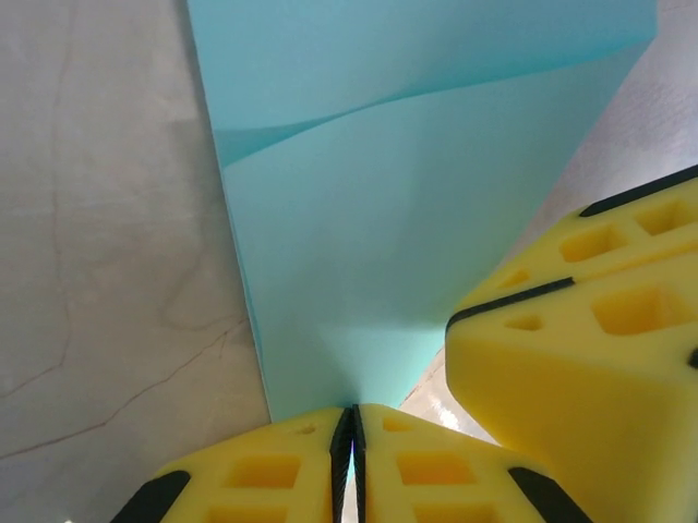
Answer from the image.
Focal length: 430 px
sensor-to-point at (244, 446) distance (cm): 7.0
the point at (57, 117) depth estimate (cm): 4.5
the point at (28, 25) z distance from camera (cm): 4.2
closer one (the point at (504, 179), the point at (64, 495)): point at (64, 495)
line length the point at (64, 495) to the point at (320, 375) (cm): 4.3
